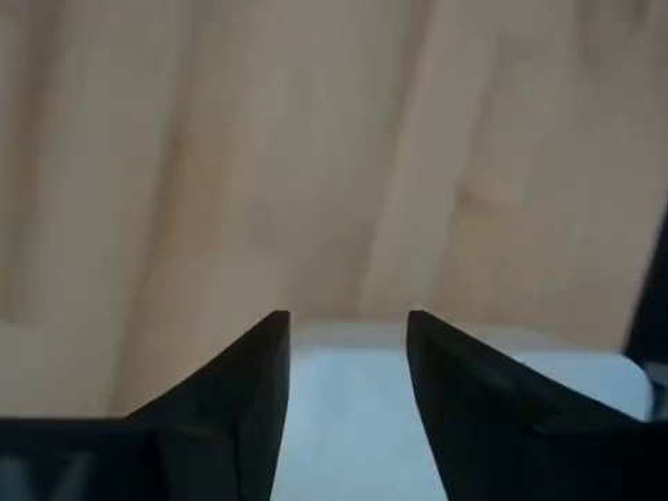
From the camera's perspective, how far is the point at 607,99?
311mm

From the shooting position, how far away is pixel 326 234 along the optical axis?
0.285 metres

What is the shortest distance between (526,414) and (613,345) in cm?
32.8

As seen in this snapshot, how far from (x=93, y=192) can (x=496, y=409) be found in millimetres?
258

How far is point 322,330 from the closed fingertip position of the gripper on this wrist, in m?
0.184

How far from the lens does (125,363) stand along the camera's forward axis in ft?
0.885

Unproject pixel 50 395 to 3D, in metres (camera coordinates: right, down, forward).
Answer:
(-0.172, 0.088, 0.263)

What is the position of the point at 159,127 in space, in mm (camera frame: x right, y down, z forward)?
(-103, -72, 260)

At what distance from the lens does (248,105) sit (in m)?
0.268

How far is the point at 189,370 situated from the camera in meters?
0.278

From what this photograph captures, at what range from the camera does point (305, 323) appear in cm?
28.8

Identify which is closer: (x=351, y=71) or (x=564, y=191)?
(x=351, y=71)

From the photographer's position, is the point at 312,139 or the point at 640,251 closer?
the point at 312,139

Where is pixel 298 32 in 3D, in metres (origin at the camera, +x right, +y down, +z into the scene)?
(-0.021, -0.131, 0.269)

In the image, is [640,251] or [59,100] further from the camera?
[640,251]

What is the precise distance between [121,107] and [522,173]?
25.5 centimetres

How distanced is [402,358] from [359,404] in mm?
42

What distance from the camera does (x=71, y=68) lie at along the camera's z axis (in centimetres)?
24.8

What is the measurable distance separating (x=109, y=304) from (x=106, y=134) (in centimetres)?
10.0

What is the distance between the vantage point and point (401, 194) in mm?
291

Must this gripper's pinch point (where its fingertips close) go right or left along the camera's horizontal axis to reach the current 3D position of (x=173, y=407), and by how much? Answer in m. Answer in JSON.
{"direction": "left", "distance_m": 0.027}

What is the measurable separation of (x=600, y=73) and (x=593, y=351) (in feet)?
0.631

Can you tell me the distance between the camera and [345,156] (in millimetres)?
282

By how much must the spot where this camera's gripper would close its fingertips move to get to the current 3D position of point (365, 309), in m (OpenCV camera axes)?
(0.015, 0.018, 0.185)

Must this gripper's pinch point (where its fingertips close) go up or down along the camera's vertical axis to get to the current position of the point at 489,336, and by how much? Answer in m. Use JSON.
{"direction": "down", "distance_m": 0.038}
